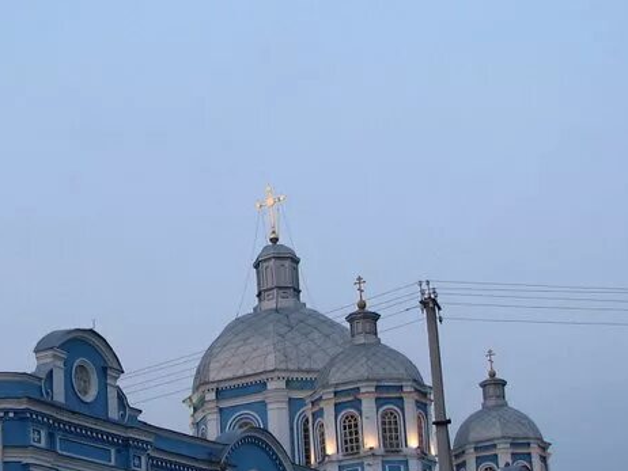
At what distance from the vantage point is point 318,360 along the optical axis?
53.2 m

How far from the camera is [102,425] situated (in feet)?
105

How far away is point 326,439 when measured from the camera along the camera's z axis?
162 feet

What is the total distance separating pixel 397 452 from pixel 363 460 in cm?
117

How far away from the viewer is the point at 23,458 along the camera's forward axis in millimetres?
29349

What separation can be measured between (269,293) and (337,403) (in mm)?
8209

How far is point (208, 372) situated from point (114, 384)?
2043cm

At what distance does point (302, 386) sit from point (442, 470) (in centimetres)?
2665

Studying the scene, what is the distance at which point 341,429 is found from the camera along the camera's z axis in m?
49.2

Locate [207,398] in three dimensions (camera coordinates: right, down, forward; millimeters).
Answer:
(-3971, 6088, 53410)

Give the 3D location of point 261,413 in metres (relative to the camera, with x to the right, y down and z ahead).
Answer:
(-1.91, 6.51, 52.42)

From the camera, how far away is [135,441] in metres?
33.3

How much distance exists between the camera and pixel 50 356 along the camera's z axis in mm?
31467

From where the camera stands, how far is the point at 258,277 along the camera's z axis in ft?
187

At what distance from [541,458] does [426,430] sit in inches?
472

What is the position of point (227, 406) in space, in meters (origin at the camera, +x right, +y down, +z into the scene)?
(-3.19, 6.34, 53.06)

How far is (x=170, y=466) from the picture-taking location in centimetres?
3538
